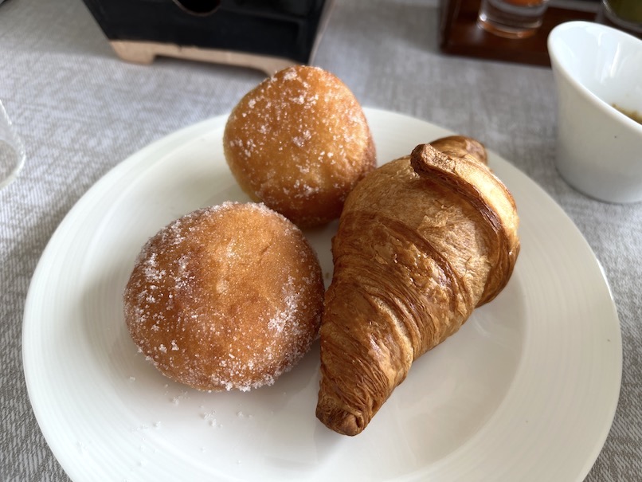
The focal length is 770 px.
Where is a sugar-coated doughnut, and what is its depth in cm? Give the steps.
Location: (225, 298)
Endpoints: (131, 333), (319, 264)
Span in the image = √((319 - 131)² + (333 - 264)²) = 200 px
Real span ≈ 7.4 cm
Depth = focal length × real span / span in the image = 770 × 7.4 / 200 = 28.5 cm
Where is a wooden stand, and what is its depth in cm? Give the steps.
Location: (197, 54)
Endpoints: (111, 45), (295, 64)
Span in the image = √((295 - 111)² + (64 - 45)²) = 185 px
Real span ≈ 11.0 cm
Depth = focal length × real span / span in the image = 770 × 11.0 / 185 = 45.8 cm
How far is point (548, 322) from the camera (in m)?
0.314
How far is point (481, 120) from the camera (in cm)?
45.3
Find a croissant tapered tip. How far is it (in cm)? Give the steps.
Location: (340, 419)
Endpoints: (316, 409), (362, 429)
Span in the image = √((362 - 316)² + (429 - 409)²) = 50 px
Real span ≈ 1.8 cm
Depth = focal length × real span / span in the image = 770 × 1.8 / 50 = 27.7 cm
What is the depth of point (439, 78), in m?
0.489
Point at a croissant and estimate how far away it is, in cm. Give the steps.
Location: (409, 272)
Endpoints: (326, 423), (479, 143)
Span in the image = √((479 - 326)² + (423 - 143)²) = 319 px
Real span ≈ 11.8 cm
Depth = focal length × real span / span in the image = 770 × 11.8 / 319 = 28.5 cm
